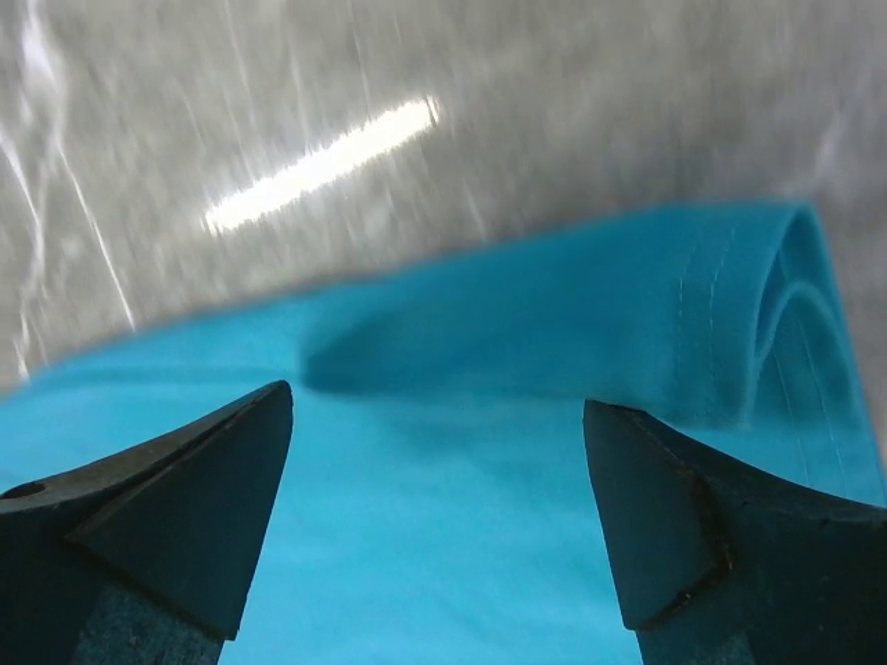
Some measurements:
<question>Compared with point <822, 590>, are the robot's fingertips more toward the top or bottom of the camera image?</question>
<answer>top</answer>
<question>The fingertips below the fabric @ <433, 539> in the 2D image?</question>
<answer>no</answer>
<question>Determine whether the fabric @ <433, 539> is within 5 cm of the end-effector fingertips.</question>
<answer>no</answer>
